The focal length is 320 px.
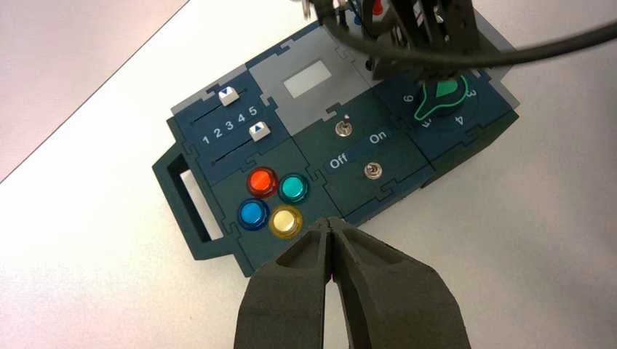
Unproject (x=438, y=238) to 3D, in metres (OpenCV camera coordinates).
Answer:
(0.153, 0.072, 0.367)

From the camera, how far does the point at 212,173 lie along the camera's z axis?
0.332 meters

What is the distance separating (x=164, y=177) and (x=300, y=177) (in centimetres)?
15.0

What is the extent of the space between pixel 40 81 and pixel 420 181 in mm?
492

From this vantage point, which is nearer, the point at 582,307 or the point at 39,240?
the point at 582,307

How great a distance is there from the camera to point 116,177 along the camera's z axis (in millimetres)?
431

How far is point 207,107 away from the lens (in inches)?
13.91

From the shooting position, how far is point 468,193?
37.5cm

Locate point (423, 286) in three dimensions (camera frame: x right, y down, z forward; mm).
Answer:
(28, 27, 76)

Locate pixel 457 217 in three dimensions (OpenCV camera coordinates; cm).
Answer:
(17.6, 4.9, 37.0)

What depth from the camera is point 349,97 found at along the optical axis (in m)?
0.335

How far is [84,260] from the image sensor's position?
408 mm

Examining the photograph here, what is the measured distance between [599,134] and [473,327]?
0.911 feet

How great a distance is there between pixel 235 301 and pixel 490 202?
32.4 centimetres

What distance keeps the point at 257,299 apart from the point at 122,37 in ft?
1.679

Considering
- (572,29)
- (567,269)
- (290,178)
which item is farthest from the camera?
(572,29)

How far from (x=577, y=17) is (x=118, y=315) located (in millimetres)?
704

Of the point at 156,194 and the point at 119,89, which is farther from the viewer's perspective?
the point at 119,89

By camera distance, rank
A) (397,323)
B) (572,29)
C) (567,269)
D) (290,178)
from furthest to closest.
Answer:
(572,29)
(567,269)
(290,178)
(397,323)

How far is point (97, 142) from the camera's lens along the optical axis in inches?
17.63

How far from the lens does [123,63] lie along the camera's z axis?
476mm

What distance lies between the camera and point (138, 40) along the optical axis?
18.52 inches
